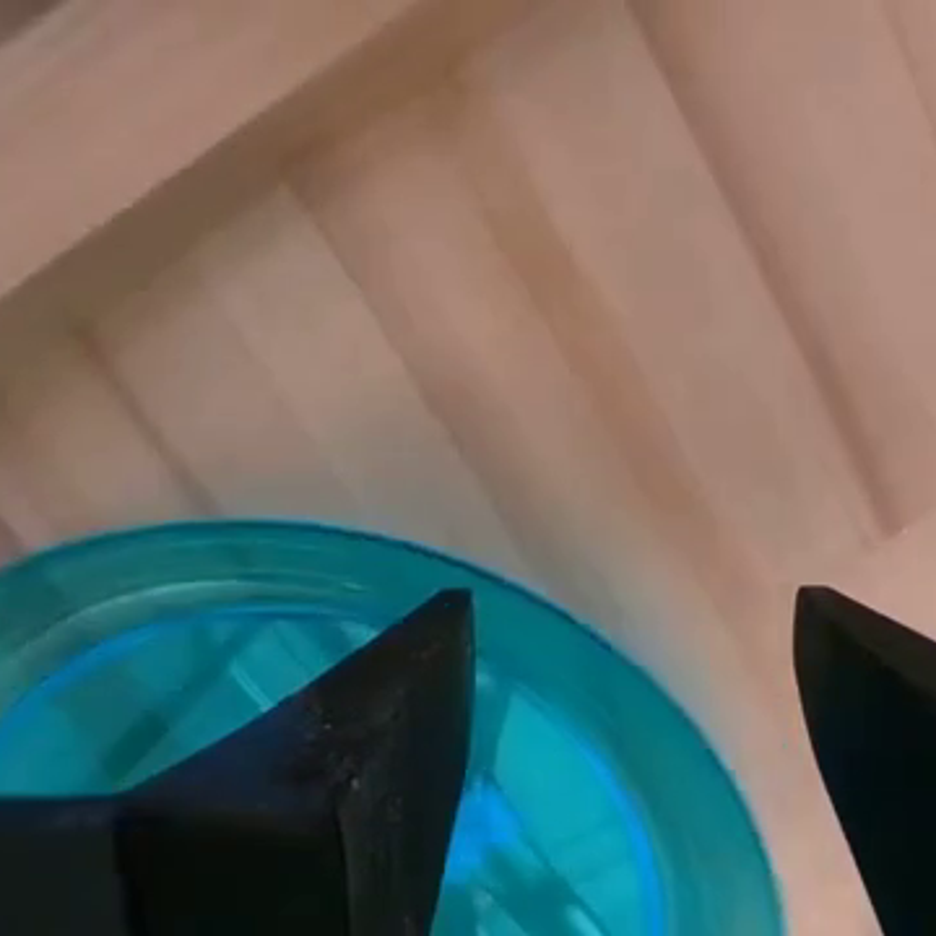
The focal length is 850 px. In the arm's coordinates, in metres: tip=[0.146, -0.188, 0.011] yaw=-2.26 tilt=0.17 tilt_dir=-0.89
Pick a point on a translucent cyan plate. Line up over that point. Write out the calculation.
Translucent cyan plate: at (115, 648)
Going straight down, the gripper lands at: (625, 559)
Error right in the image ~ -0.079 m
Error up in the image ~ -0.014 m
Image right, in the arm's axes = (cos(yaw), sin(yaw)) = (cos(-2.26), sin(-2.26)) = (-0.636, -0.772)
Image up, in the arm's axes = (-sin(yaw), cos(yaw)) = (0.772, -0.636)
Move = error right * image right + error up * image up = -0.079 * (-0.636, -0.772) + (-0.014) * (0.772, -0.636) = (0.039, 0.070) m
Target = tip + move = (0.146, -0.188) + (0.039, 0.070) = (0.185, -0.118) m
Length of the move = sqrt(0.039**2 + 0.070**2) = 0.080 m
Lined up before the move (within 0.02 m)? 0.080 >= 0.02, so no
